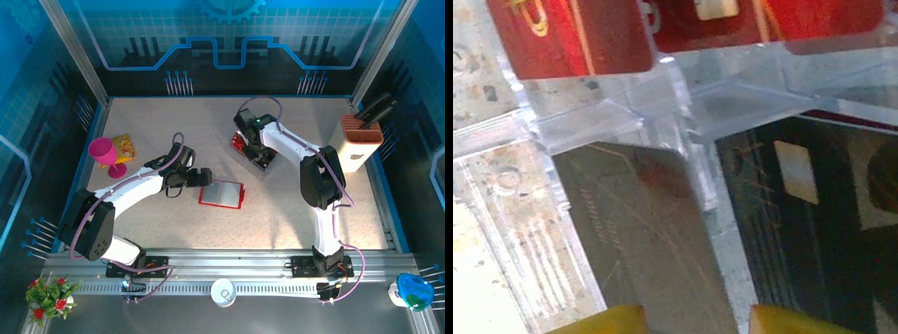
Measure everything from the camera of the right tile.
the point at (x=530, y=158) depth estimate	15 centimeters.
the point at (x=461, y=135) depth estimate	14 centimeters.
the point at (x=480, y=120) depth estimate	14 centimeters.
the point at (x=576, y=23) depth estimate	8 centimeters.
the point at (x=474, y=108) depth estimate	14 centimeters.
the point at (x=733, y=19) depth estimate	7 centimeters.
